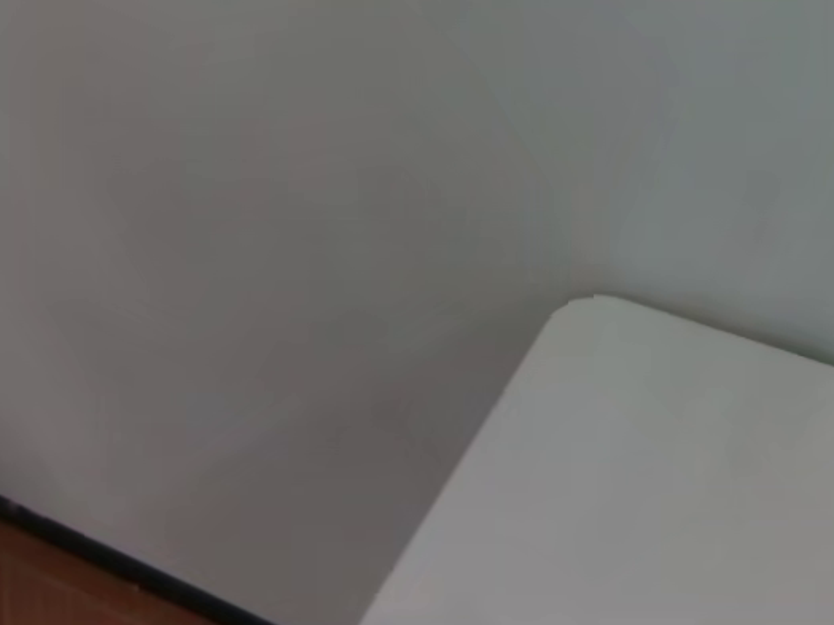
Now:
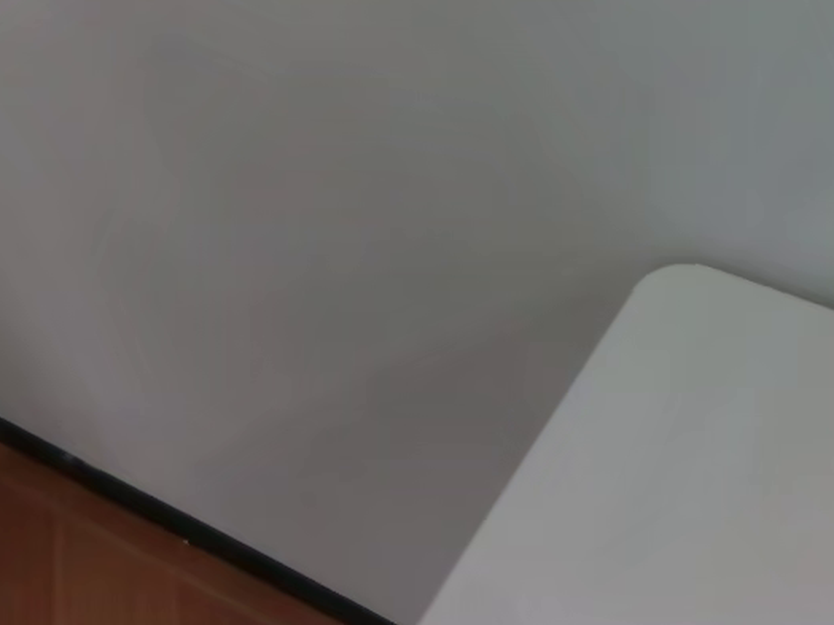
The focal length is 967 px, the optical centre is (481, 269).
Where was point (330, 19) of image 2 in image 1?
[233, 65]
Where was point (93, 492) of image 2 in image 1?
[39, 540]
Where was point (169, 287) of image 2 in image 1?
[98, 331]
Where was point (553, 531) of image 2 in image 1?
[458, 569]
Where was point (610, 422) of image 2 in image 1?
[516, 455]
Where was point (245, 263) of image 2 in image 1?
[171, 305]
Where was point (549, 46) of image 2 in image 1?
[447, 87]
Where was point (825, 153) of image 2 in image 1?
[714, 184]
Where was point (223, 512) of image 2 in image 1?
[171, 555]
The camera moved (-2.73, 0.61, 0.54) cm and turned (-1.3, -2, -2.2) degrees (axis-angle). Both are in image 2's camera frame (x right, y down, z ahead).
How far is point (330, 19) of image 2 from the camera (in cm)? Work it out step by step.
In image 1: (233, 65)
Lens distortion: small
Without the rotation = (233, 65) rotated by (1.3, 2, 2.2) degrees = (276, 35)
Parallax in x = 276 - 330 = -54 px
Pixels from centre = 276 - 481 = -205 px
Depth = (focal length * move right - pixels from centre * move ahead) / parallax = (967 * (-2.73) - (-205) * 0.54) / (-54) = (-2639.91 - (-110.7)) / (-54) = -2529.21 / (-54) = 46.8 cm
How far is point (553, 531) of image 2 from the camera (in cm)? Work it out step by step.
In image 1: (458, 569)
Lens distortion: small
Without the rotation = (458, 569) rotated by (1.3, 2, 2.2) degrees = (481, 545)
Parallax in x = 481 - 553 = -72 px
Pixels from centre = 481 - 481 = 0 px
Depth = (focal length * move right - pixels from centre * move ahead) / parallax = (967 * (-2.73) - 0 * 0.54) / (-72) = (-2639.91 - 0) / (-72) = -2639.91 / (-72) = 36.7 cm
